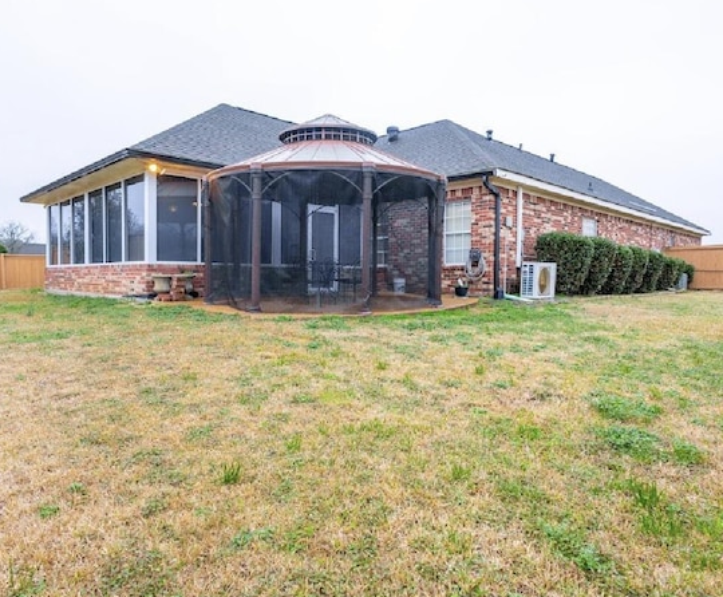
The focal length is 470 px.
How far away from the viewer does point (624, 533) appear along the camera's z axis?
6.14 feet

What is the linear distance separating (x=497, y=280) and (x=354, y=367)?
21.1 feet

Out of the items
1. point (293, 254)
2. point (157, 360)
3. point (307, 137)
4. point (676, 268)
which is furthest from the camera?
point (676, 268)

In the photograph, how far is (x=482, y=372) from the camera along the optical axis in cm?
408

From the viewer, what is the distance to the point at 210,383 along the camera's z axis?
150 inches

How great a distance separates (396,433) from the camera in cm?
283

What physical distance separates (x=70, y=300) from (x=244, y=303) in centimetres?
482

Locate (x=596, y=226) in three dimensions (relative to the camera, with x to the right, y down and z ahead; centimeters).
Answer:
(700, -214, 1381)

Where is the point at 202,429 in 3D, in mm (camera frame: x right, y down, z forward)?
(-968, 796, 2909)

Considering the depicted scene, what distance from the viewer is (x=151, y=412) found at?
10.5 ft

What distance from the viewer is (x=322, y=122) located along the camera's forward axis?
907 cm

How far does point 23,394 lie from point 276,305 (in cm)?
516

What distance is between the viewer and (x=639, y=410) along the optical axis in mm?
3159

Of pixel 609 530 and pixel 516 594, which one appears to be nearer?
pixel 516 594

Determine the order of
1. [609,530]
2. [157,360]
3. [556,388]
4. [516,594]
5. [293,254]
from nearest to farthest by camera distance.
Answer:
[516,594] < [609,530] < [556,388] < [157,360] < [293,254]

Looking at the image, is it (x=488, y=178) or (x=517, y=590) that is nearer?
(x=517, y=590)

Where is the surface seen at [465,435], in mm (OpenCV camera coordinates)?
(617, 812, 2789)

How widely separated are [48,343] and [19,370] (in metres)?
1.33

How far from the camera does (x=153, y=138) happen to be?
9.91 metres

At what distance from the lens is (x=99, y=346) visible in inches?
211

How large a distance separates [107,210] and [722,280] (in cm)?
1944

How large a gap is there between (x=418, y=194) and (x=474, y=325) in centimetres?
384

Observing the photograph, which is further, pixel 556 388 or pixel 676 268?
pixel 676 268
